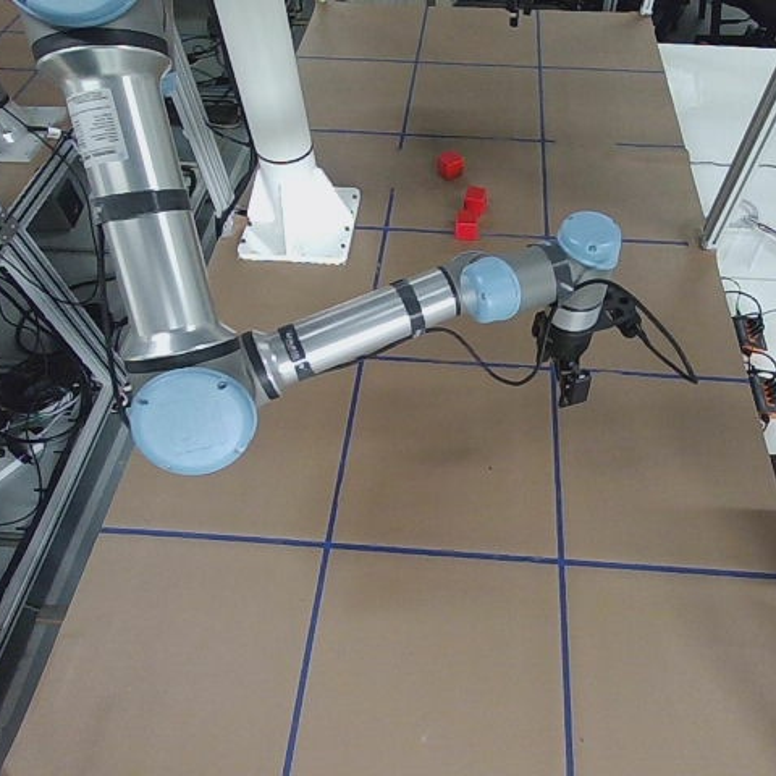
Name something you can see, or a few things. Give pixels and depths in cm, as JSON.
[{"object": "black power strip orange", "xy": [749, 328], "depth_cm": 138.5}]
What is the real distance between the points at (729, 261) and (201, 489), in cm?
138.2
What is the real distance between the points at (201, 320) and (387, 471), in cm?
56.9
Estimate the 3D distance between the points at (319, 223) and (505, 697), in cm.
107.0
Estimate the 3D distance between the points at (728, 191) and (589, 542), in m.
0.848
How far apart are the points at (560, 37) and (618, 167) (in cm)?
73.2
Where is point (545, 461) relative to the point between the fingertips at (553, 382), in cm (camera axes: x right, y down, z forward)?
1.1, 14.9, 13.8
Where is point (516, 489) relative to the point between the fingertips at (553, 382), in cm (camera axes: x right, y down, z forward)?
-4.7, 19.5, 10.7
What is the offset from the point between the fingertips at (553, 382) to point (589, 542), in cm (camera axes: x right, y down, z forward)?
7.1, 27.6, 5.0
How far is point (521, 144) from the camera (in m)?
1.689
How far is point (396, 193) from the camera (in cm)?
156.3
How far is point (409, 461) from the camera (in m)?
1.115
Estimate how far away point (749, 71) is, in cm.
211.0
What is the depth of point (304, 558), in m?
1.009
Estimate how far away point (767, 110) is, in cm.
116.5
